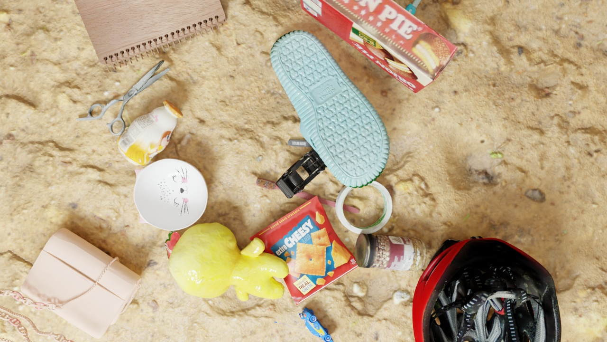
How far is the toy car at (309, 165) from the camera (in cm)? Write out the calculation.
Edge pixels: (281, 191), (319, 156)
True size parallel to the image plane ≈ 8.4 cm
Apparent size = √((319 - 281)² + (191 - 156)²) = 52 px
Focal length ≈ 440 px
Distance = focal length · true size / apparent size = 440 · 8.4 / 52 = 71.1 cm
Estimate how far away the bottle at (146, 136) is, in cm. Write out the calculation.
Edge pixels: (125, 158), (176, 107)
True size parallel to the image plane ≈ 11.3 cm
Apparent size = √((176 - 125)² + (158 - 107)²) = 72 px
Distance = focal length · true size / apparent size = 440 · 11.3 / 72 = 69.1 cm
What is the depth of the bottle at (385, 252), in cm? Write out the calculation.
Edge pixels: (355, 249), (425, 255)
True size parallel to the image plane ≈ 11.8 cm
Apparent size = √((425 - 355)² + (255 - 249)²) = 70 px
Distance = focal length · true size / apparent size = 440 · 11.8 / 70 = 74.2 cm
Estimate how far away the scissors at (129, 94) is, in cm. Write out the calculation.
Edge pixels: (76, 118), (163, 62)
True size parallel to the image plane ≈ 16.6 cm
Apparent size = √((163 - 76)² + (118 - 62)²) = 103 px
Distance = focal length · true size / apparent size = 440 · 16.6 / 103 = 70.9 cm
